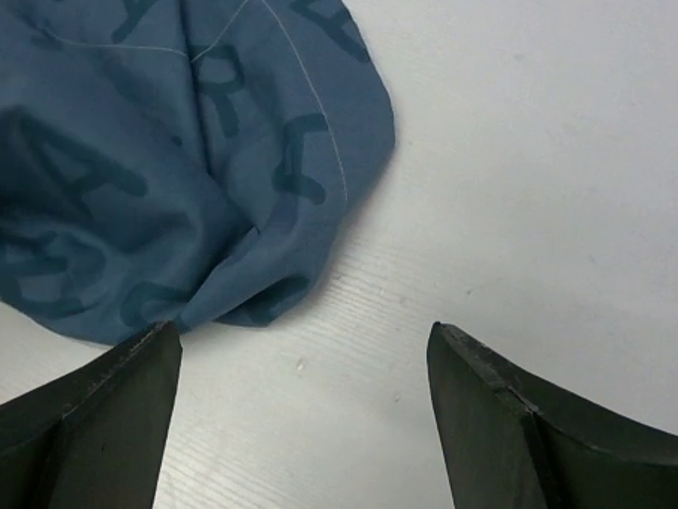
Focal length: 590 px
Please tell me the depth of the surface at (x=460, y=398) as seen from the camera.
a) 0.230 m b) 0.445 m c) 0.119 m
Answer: c) 0.119 m
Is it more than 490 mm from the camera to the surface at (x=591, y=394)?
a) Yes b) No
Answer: b) No
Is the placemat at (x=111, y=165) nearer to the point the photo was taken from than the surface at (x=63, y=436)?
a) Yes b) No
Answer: b) No
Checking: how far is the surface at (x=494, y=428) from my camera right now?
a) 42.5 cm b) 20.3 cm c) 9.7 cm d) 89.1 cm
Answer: c) 9.7 cm
